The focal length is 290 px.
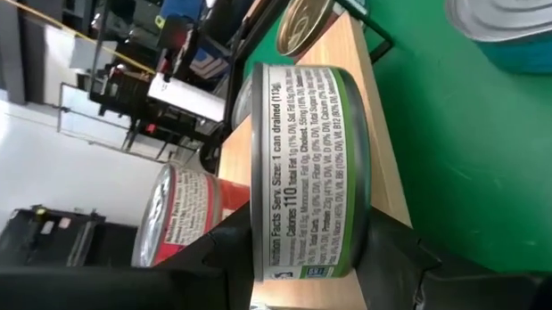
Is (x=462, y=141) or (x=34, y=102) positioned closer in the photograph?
(x=462, y=141)

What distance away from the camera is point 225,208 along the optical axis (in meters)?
0.194

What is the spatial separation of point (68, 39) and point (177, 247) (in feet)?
13.547

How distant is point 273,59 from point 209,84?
344.2 centimetres

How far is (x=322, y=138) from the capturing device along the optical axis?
8.1 cm

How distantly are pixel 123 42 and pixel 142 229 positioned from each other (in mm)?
3826

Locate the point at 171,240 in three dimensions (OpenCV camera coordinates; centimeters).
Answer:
(-6.2, 5.1, 17.2)

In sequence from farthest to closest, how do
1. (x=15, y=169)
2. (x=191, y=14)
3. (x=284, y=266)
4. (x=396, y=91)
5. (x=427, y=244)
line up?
1. (x=15, y=169)
2. (x=191, y=14)
3. (x=396, y=91)
4. (x=284, y=266)
5. (x=427, y=244)

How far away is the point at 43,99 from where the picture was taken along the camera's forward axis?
12.397 feet

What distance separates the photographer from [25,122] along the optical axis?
368.8 cm

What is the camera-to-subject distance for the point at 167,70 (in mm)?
2306

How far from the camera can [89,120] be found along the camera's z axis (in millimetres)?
3813

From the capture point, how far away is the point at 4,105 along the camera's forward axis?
11.872 ft

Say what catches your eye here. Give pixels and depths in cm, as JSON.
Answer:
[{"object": "green-label tin", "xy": [305, 174], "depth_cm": 7.9}]

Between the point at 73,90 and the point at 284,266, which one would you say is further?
the point at 73,90

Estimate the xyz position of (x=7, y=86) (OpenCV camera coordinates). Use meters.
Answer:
(-3.304, -0.838, 3.602)

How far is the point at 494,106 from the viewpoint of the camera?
137 mm

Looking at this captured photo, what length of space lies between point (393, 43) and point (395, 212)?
145 millimetres
